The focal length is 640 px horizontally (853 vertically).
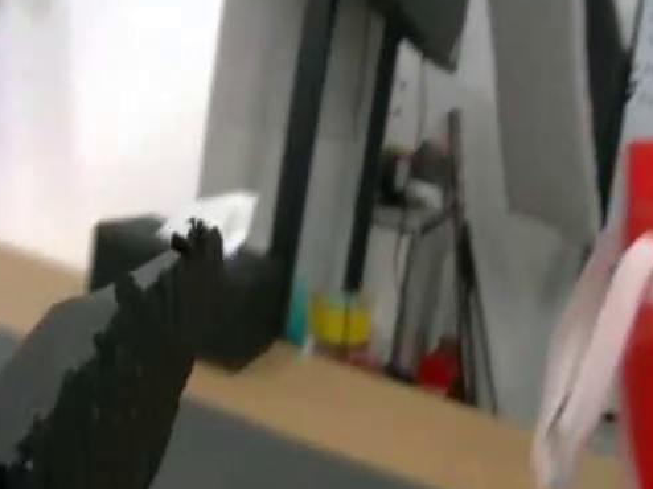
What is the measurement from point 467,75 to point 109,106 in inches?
95.06

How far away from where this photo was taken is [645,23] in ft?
8.001

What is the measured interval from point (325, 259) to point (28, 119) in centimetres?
60.0

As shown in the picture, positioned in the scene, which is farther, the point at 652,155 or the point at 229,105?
the point at 229,105

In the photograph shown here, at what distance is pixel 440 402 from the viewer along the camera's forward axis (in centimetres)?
83.5

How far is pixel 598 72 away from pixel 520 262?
153.0cm

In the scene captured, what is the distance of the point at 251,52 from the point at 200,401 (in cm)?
47.0

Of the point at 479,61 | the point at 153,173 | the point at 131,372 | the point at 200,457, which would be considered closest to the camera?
the point at 131,372

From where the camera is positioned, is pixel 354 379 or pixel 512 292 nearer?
pixel 354 379

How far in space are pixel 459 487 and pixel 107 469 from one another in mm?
597

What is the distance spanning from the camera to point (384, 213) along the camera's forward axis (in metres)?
2.068

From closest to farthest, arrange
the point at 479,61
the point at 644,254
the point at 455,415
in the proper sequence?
the point at 644,254
the point at 455,415
the point at 479,61

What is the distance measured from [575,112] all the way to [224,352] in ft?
4.016

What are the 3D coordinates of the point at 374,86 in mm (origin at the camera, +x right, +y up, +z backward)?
(121, 279, -1542)

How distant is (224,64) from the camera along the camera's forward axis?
0.959 meters

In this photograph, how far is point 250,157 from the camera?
108.3cm

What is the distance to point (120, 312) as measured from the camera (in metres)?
0.097

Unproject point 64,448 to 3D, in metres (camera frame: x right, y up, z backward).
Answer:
(-0.031, -0.018, -0.083)

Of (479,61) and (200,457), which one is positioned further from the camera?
(479,61)

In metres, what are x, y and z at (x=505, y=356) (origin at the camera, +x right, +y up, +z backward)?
(0.918, -0.434, -3.178)

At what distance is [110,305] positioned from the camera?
0.099 metres

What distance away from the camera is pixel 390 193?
7.110 ft

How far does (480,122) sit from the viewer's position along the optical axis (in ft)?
10.263
